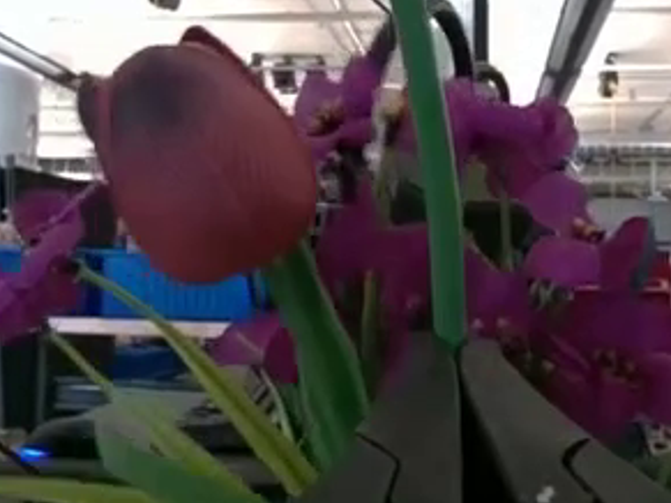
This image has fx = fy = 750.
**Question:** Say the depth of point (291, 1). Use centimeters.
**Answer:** Roughly 445.0 centimeters

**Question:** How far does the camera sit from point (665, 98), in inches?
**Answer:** Roughly 177.6 inches

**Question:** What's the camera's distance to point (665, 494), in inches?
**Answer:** Roughly 2.5 inches

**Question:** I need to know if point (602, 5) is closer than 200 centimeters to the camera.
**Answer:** No

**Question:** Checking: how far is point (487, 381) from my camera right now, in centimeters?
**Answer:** Roughly 8.8 centimeters

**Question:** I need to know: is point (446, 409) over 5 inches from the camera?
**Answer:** No

